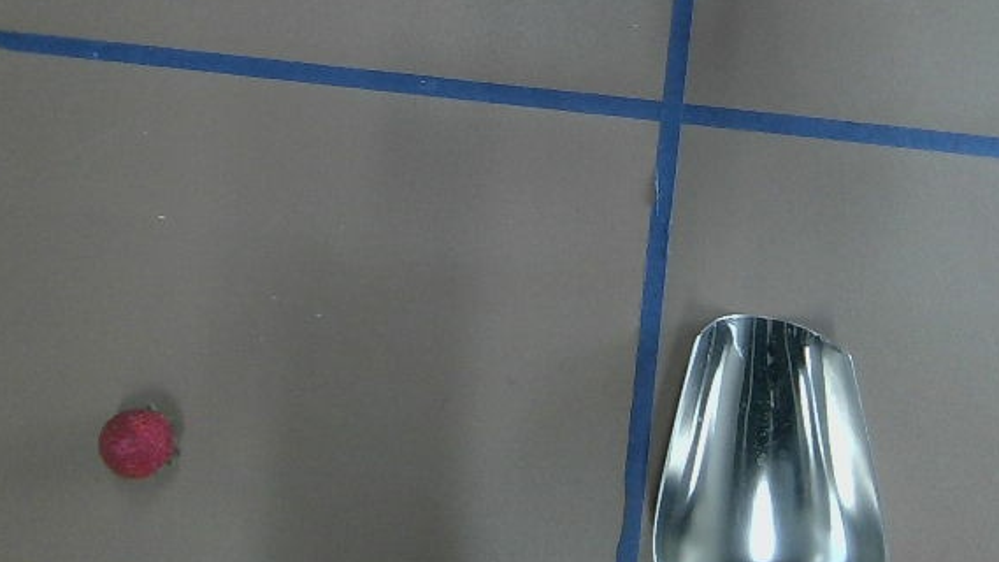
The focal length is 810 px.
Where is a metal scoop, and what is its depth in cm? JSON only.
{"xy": [768, 533], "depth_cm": 35.6}
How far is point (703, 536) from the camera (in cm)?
35.9
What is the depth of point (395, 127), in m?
0.399
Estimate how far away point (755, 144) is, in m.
0.395
